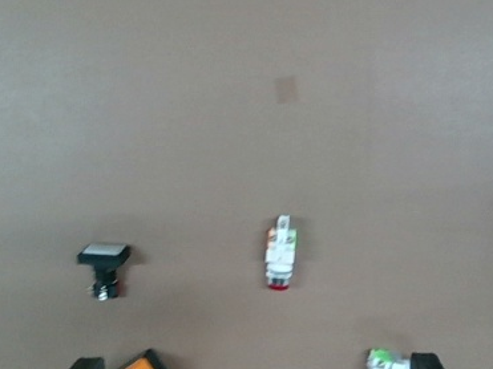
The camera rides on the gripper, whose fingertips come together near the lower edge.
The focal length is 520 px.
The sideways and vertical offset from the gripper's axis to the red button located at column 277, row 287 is 0.9 cm to the left and 10.2 cm down.
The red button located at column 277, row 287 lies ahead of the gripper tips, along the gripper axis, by 40.6 cm.
